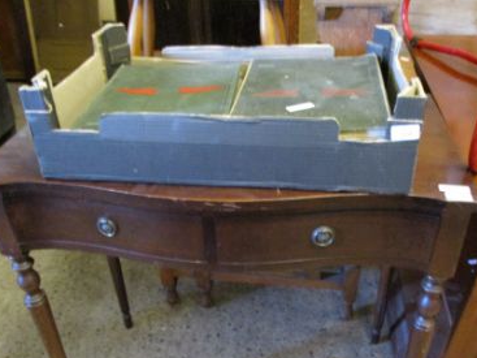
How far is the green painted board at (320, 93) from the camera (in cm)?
76.8
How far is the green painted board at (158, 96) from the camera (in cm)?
79.7
